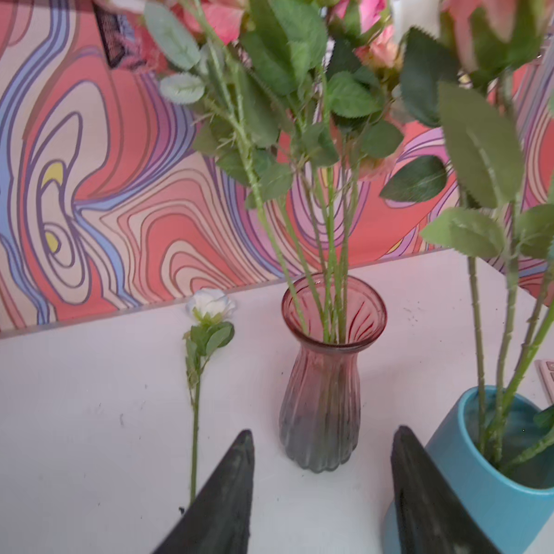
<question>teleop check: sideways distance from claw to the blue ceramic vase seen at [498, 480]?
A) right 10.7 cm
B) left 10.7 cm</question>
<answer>A) right 10.7 cm</answer>
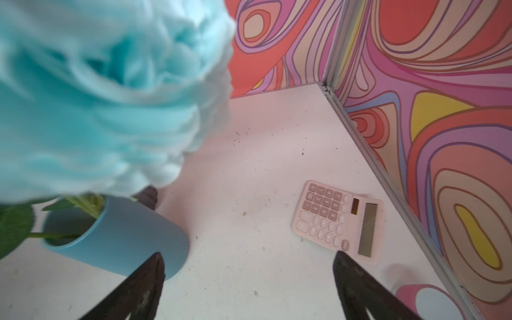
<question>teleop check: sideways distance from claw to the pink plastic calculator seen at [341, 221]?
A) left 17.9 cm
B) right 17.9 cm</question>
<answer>B) right 17.9 cm</answer>
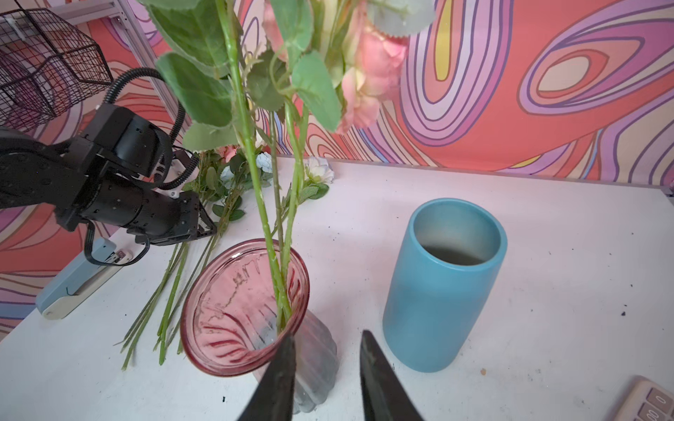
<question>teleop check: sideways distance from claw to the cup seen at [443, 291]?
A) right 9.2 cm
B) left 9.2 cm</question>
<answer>A) right 9.2 cm</answer>
